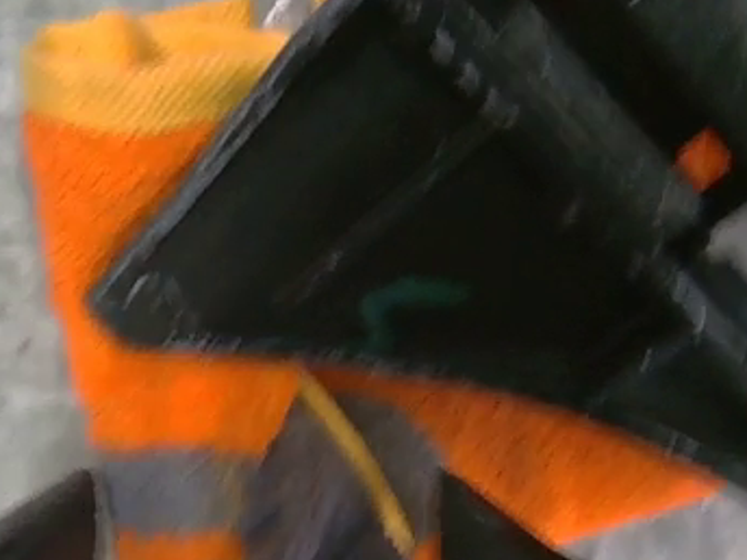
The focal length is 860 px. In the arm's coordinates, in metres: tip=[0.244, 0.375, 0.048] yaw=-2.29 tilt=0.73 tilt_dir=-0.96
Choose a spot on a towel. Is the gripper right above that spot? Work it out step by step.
Towel: pixel (268, 485)
Spot straight below the gripper: (258, 485)
Error right in the picture ≈ 0.002 m
Error up in the picture ≈ 0.001 m
Picture right, in the arm's axes = (cos(yaw), sin(yaw)) = (cos(-2.29), sin(-2.29)) = (-0.659, -0.752)
Picture up, in the arm's axes = (-sin(yaw), cos(yaw)) = (0.752, -0.659)
Move = error right · picture right + error up · picture up = 0.002 · (-0.659, -0.752) + 0.001 · (0.752, -0.659) = (-0.001, -0.002) m
Goal = tip + move = (0.244, 0.375) + (-0.001, -0.002) = (0.243, 0.373) m
Length of the move = √((-0.001)² + (-0.002)²) = 0.002 m
Lined up (within 0.02 m)? 0.002 < 0.02, so yes
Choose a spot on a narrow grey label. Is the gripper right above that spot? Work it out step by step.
Narrow grey label: pixel (292, 1)
Spot straight below the gripper: (258, 485)
Error right in the picture ≈ 0.012 m
Error up in the picture ≈ 0.091 m
Picture right, in the arm's axes = (cos(yaw), sin(yaw)) = (cos(-2.29), sin(-2.29)) = (-0.659, -0.752)
Picture up, in the arm's axes = (-sin(yaw), cos(yaw)) = (0.752, -0.659)
Move = error right · picture right + error up · picture up = 0.012 · (-0.659, -0.752) + 0.091 · (0.752, -0.659) = (0.061, -0.069) m
Goal = tip + move = (0.244, 0.375) + (0.061, -0.069) = (0.305, 0.306) m
Length of the move = √(0.061² + (-0.069)²) = 0.092 m
Lined up (within 0.02 m)? 0.092 ≥ 0.02, so no
